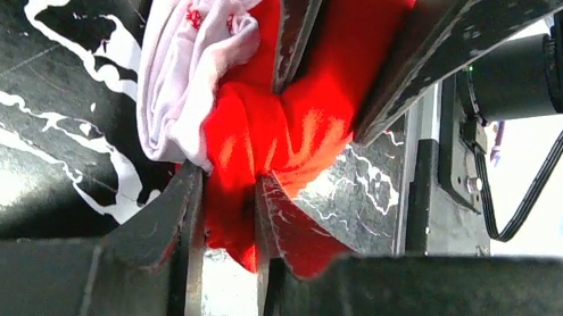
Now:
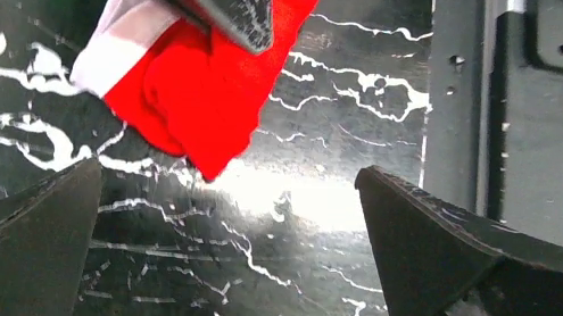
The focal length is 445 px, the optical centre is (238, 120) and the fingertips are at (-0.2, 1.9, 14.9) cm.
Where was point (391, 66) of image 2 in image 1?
[384, 163]
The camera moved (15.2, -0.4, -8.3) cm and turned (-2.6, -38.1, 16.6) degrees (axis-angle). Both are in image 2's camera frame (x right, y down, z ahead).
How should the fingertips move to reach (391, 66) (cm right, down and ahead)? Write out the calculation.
Match in image 1: (384, 163)
Lens distortion: small
Corrected for the turn = (384, 163) rotated by (2.6, 38.1, -16.6) degrees = (907, 26)
Disparity in x = 907 − 391 = 516 px
Pixels from centre = 907 − 238 = 669 px
Depth = (focal length × move right − pixels from centre × move ahead) ÷ disparity = (445 × 15.2 − 669 × (-8.3)) ÷ 516 = (6764 − (-5552.7)) ÷ 516 = 12316.7 ÷ 516 = 23.9 cm
Right of the camera = (x − centre x) × depth ÷ focal length = (391 − 238) × 23.9 ÷ 445 = 8.2 cm
Down from the camera = (y − centre y) × depth ÷ focal length = (66 − 120) × 23.9 ÷ 445 = -2.9 cm
From the fingertips = (right, down, depth) − fingertips = (8.2, -2.9, 23.9) − (-0.2, 1.9, 14.9) = (8.4, -4.8, 9.0) cm
Would the fingertips close on that exact spot? no
